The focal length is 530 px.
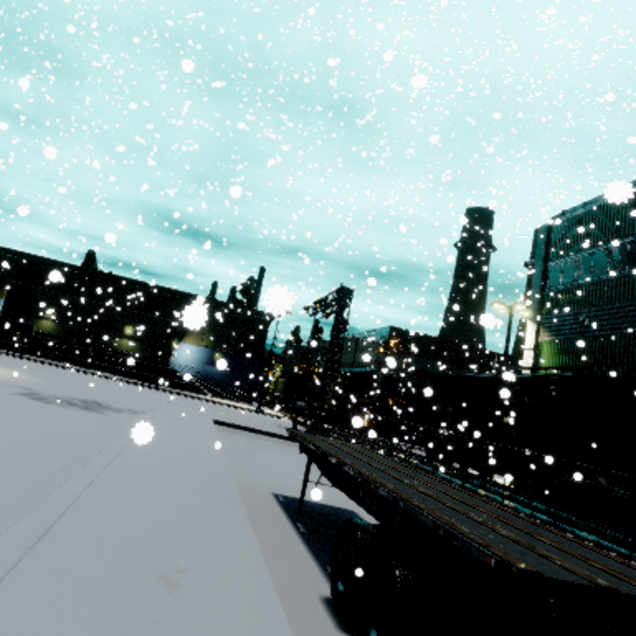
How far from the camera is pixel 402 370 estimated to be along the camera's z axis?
181ft

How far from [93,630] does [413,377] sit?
2019 inches

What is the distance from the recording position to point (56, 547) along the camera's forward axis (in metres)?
5.36

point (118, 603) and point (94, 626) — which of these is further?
point (118, 603)

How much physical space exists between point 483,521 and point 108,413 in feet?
55.9

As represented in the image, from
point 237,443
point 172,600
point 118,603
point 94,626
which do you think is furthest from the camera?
point 237,443

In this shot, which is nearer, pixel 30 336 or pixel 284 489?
pixel 284 489

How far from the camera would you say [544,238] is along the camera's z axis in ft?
106

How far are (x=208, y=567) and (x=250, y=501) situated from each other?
6.40 m

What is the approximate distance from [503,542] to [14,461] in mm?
8248

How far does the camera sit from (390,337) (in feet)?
180

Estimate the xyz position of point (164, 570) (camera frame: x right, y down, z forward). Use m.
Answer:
(-1.59, 2.54, 5.54)

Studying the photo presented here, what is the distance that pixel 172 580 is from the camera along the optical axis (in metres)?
5.35

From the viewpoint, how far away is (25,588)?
14.2 feet

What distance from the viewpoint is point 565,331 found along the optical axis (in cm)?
2918

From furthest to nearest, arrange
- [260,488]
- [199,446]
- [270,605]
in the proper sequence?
1. [199,446]
2. [260,488]
3. [270,605]

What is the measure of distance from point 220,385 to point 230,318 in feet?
26.0

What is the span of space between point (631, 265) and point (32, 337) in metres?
46.4

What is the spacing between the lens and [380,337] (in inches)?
2279

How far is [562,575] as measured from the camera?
4.57 m

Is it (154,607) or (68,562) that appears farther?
(68,562)

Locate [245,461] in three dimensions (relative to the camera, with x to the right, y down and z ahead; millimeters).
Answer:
(-2536, 4739, 18149)

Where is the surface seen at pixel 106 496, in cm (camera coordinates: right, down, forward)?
(-310, 256, 769)
